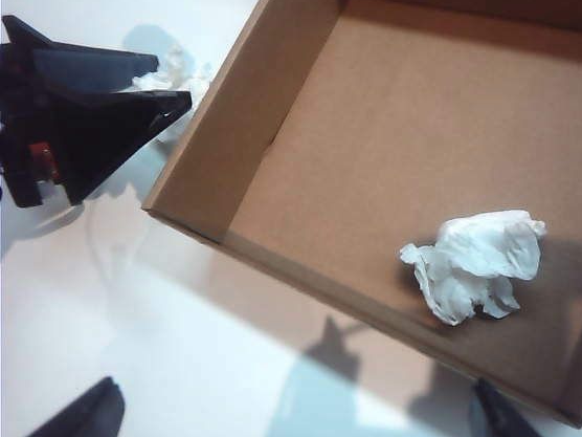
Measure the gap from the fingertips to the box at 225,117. roughly 182 mm
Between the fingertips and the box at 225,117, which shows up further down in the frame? the fingertips
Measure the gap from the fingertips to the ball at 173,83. roughly 268 mm
